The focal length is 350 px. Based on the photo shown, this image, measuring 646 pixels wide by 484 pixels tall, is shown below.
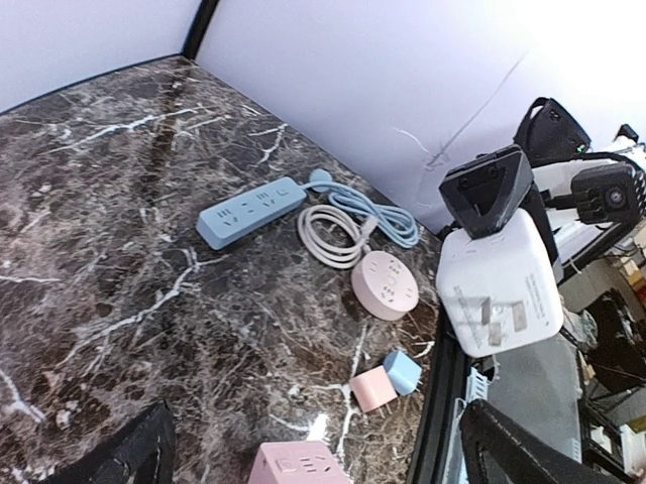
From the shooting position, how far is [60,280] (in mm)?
272

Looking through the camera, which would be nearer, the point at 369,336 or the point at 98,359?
the point at 98,359

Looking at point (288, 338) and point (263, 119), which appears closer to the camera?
point (288, 338)

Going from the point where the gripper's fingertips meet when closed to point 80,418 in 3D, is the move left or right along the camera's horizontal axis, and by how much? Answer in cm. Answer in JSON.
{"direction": "left", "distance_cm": 19.6}

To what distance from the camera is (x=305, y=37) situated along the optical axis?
620mm

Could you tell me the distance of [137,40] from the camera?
527 mm

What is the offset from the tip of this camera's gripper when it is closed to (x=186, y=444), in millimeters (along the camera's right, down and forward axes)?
(-113, 119, 158)

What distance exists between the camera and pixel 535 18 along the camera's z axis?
44.7 centimetres

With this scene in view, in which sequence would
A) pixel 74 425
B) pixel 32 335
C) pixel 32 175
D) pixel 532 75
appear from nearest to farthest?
pixel 74 425 → pixel 32 335 → pixel 32 175 → pixel 532 75

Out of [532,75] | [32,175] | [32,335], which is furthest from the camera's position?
[532,75]

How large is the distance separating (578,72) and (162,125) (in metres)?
0.75

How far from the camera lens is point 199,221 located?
1.263ft

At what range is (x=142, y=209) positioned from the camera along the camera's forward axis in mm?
374

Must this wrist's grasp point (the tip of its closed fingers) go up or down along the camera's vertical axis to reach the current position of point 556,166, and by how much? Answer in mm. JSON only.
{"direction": "up", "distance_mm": 111}

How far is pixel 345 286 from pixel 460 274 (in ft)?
1.06

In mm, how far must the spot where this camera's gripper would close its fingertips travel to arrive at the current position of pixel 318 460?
189

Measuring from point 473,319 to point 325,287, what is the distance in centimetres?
30.2

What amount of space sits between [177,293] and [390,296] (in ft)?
0.89

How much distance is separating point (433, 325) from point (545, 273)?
403mm

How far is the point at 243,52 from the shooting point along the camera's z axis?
67.4cm

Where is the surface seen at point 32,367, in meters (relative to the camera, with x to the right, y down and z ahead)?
(-0.240, 0.106, 0.214)

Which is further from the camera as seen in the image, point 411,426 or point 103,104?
point 103,104

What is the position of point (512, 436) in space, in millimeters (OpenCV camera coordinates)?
(49, 48, 67)

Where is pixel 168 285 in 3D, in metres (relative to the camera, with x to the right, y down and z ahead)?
(-0.152, 0.044, 0.336)

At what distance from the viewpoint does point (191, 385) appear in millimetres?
287

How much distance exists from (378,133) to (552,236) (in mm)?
533

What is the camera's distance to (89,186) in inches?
13.81
